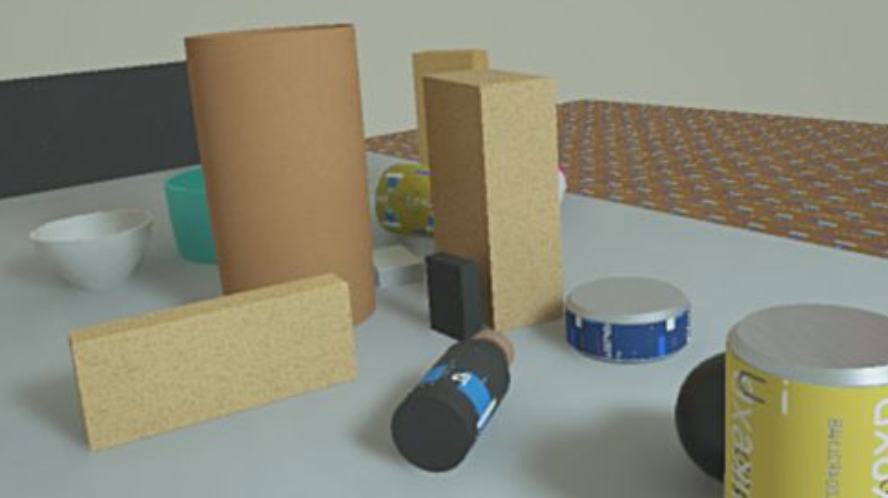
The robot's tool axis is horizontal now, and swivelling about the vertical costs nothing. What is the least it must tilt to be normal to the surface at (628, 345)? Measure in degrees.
0°
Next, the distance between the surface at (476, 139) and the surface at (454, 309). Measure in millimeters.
123 mm
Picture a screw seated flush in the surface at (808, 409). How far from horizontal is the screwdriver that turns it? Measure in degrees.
0°
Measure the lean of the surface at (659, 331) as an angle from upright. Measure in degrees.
0°
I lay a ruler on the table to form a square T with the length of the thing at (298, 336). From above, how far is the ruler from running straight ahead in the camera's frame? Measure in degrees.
28°
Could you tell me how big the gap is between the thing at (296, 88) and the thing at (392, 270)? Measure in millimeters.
16 mm
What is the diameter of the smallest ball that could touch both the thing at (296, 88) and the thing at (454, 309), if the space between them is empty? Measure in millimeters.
57 mm
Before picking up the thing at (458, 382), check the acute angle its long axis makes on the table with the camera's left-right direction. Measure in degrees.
70°
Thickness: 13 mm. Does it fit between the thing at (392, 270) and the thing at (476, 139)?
Yes
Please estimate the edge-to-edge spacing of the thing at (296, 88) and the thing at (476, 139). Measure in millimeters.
53 mm
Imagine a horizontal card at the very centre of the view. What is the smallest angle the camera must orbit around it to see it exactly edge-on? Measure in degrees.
17°
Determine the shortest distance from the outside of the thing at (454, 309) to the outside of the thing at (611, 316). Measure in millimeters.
61 mm
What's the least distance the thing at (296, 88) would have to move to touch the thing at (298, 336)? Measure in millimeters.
57 mm
